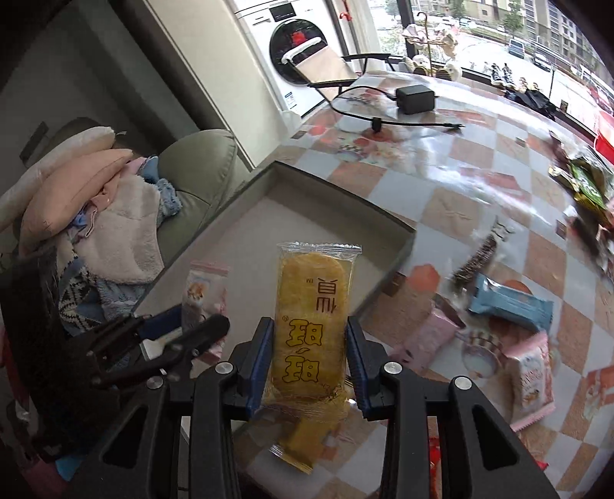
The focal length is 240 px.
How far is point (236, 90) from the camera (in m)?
0.716
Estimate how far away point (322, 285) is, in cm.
10.9
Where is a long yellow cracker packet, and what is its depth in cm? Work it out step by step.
Location: (307, 362)
Edges: (275, 326), (343, 333)
Size in the image = sqrt((343 - 275)**2 + (333 - 326)**2) = 68 px
Actual size ~ 3.2 cm
Depth = focal length * actual size / size in the image = 240 * 3.2 / 68 = 11.3 cm
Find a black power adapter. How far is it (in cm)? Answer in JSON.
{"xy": [414, 99], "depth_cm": 29.3}
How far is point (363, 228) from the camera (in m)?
0.238
